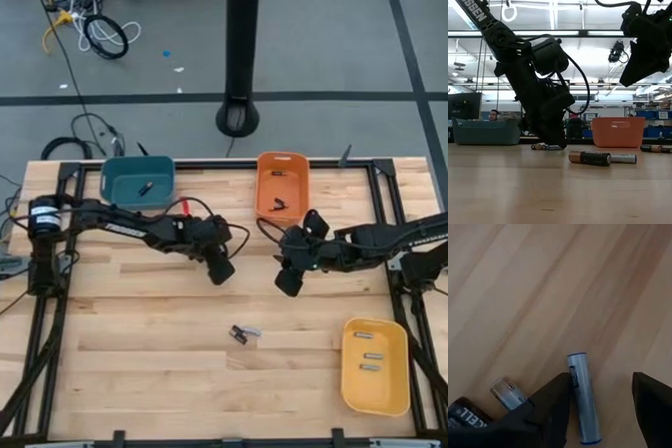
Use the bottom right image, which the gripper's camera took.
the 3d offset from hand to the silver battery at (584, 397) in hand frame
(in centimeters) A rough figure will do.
left 1 centimetre, down 0 centimetres, back 1 centimetre
